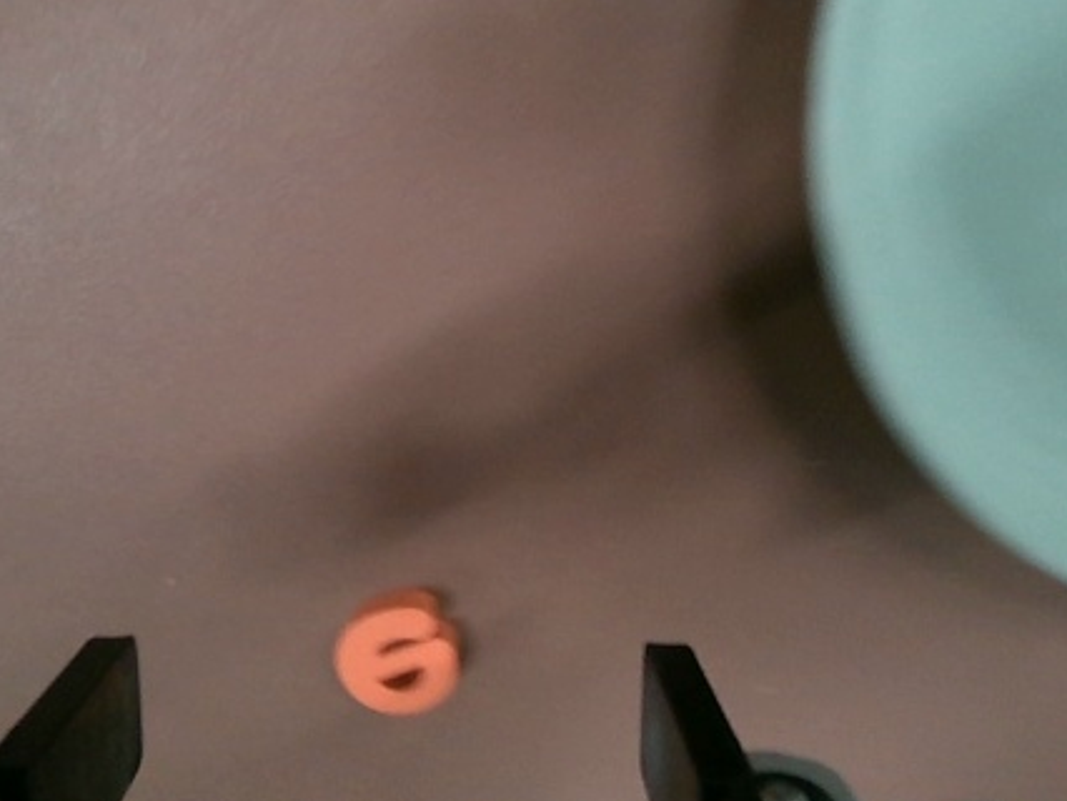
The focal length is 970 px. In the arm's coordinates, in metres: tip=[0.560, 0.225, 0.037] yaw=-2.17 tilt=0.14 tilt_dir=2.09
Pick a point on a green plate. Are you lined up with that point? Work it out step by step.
Green plate: at (1033, 219)
Spot straight below the gripper: (422, 550)
Offset right in the image ≈ 0.116 m
Offset up in the image ≈ 0.072 m
Image right, in the arm's axes = (cos(yaw), sin(yaw)) = (cos(-2.17), sin(-2.17)) = (-0.564, -0.826)
Image up, in the arm's axes = (-sin(yaw), cos(yaw)) = (0.826, -0.564)
Move = offset right · image right + offset up · image up = 0.116 · (-0.564, -0.826) + 0.072 · (0.826, -0.564) = (-0.006, -0.136) m
New position = tip + move = (0.560, 0.225) + (-0.006, -0.136) = (0.554, 0.089) m
Length of the move = √((-0.006)² + (-0.136)²) = 0.136 m
Lined up (within 0.02 m)? 0.136 ≥ 0.02, so no
